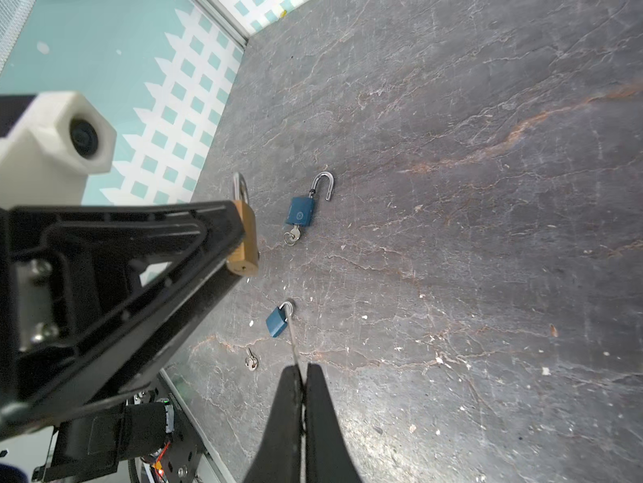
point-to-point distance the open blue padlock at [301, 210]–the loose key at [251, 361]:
19.1 centimeters
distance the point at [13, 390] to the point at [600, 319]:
28.1 centimeters
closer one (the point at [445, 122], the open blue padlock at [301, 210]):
The point at [445, 122]
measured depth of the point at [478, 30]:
27.9 centimeters
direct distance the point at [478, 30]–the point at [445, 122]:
9.7 centimeters
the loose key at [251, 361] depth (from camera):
34.5 centimeters
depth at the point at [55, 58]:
45.8 centimeters
